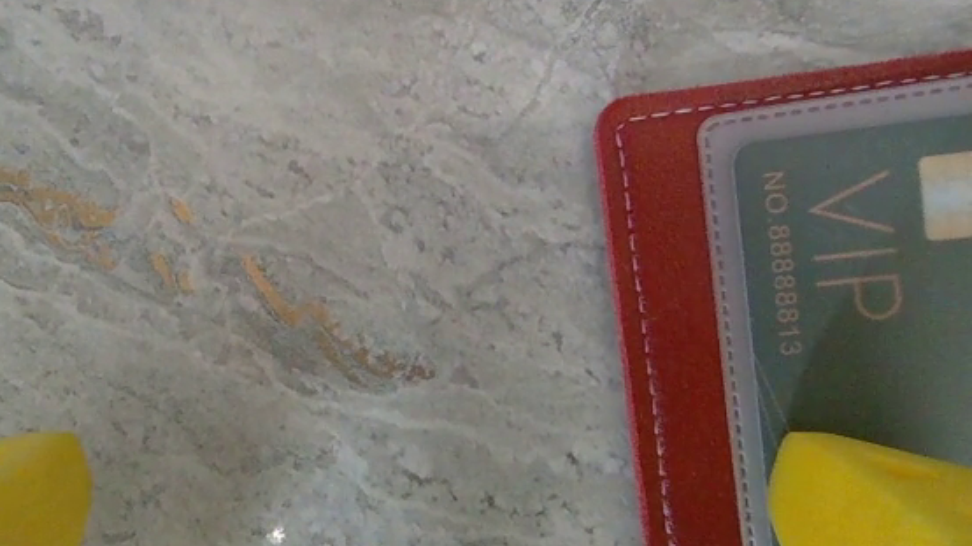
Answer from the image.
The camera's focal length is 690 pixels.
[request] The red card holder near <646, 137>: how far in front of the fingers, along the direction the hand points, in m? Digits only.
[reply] 0.021
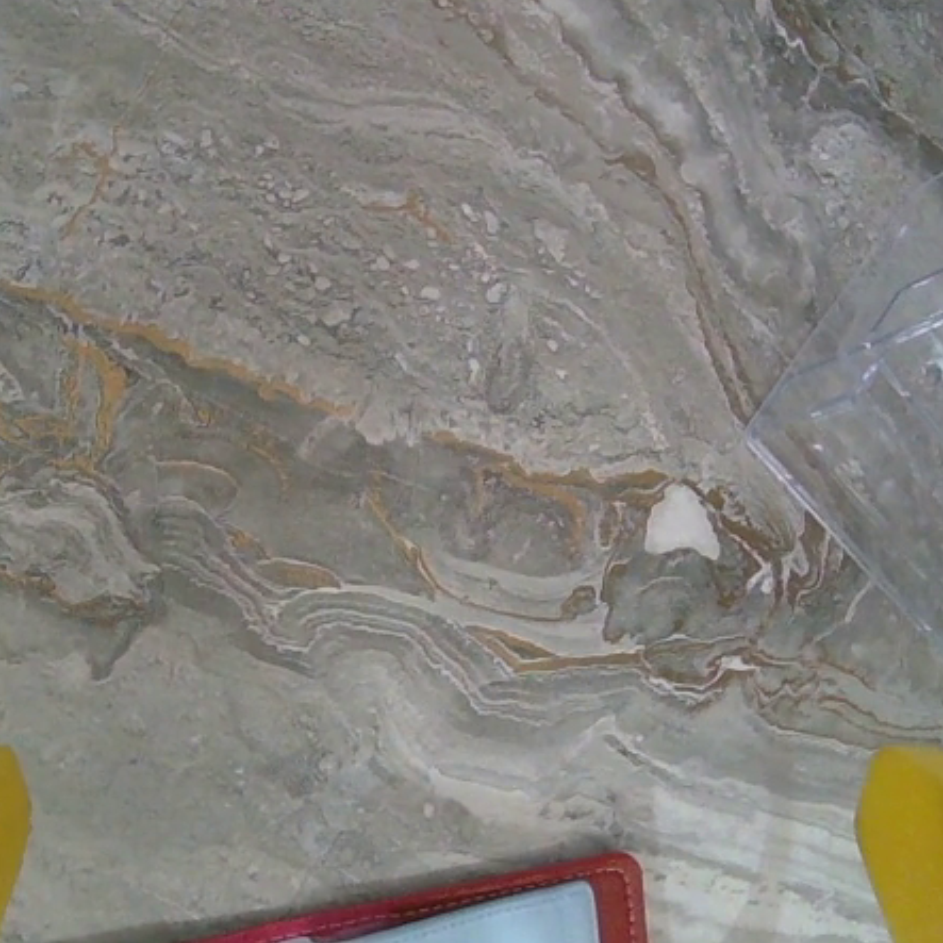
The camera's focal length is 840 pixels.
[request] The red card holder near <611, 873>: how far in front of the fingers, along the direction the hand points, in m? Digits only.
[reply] 0.061
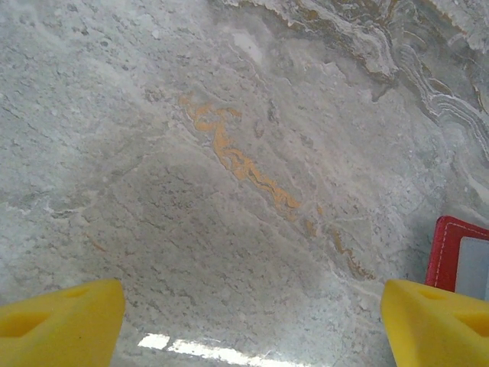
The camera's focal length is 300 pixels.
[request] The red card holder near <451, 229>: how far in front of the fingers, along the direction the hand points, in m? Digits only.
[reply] 0.052
